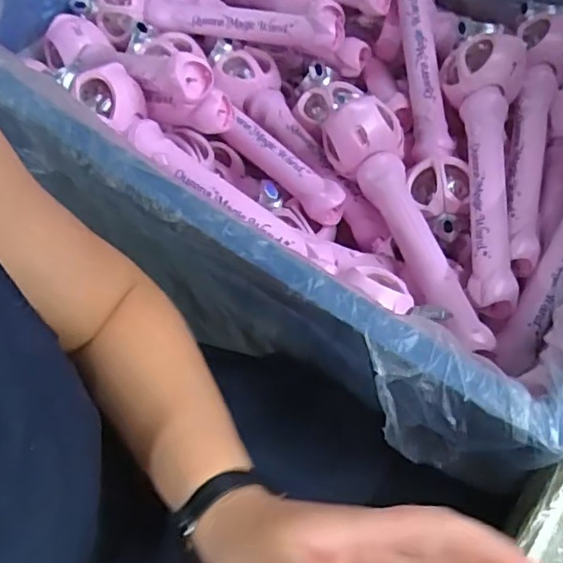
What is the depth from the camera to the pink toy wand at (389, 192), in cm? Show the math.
Edges: (356, 94), (471, 349)
Actual size across the view ~ 29.0 cm
Size in the image = sqrt((471 - 356)**2 + (349 - 94)**2) = 280 px
Focal length ~ 590 px
Depth = focal length * actual size / size in the image = 590 * 29.0 / 280 = 61.1 cm
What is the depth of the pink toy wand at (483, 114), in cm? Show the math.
Edges: (493, 32), (484, 315)
Actual size across the view ~ 29.5 cm
Size in the image = sqrt((493 - 484)**2 + (315 - 32)**2) = 283 px
Depth = focal length * actual size / size in the image = 590 * 29.5 / 283 = 61.5 cm
